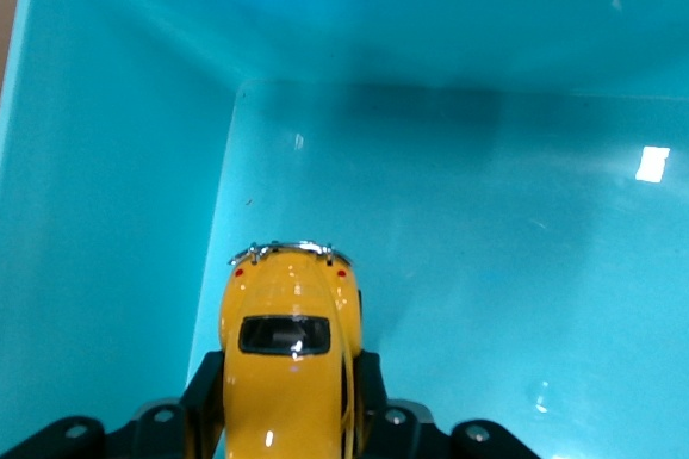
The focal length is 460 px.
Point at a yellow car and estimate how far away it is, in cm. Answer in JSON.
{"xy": [291, 305], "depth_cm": 13.6}
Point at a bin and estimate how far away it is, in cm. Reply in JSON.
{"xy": [463, 105], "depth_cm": 18.2}
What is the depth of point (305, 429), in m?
0.127
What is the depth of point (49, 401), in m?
0.153
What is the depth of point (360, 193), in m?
0.193
